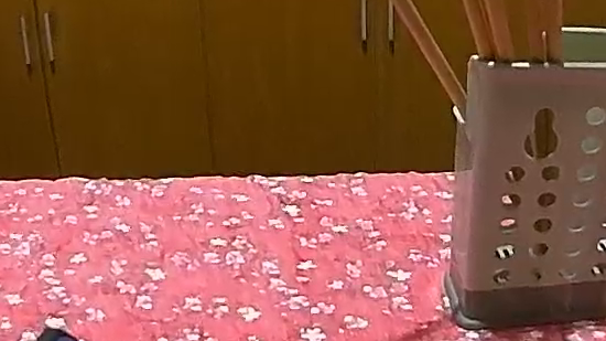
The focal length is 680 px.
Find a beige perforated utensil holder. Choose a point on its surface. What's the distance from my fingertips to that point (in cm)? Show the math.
Where the fingertips would meet: at (366, 325), depth ≈ 13.1 cm
Beige perforated utensil holder: at (581, 162), depth ≈ 31.1 cm
Ahead = object depth - fingertip depth = 31.1 - 13.1 = 18.0 cm
Right of the fingertips ≈ 10.1 cm
Down from the fingertips ≈ -2.8 cm
Straight-line distance = √(ahead² + right² + down²) = √(18.0² + 10.1² + (-2.8)²) = 20.8 cm
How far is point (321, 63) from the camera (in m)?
1.49
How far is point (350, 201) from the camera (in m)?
0.47
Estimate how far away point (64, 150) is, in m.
1.49
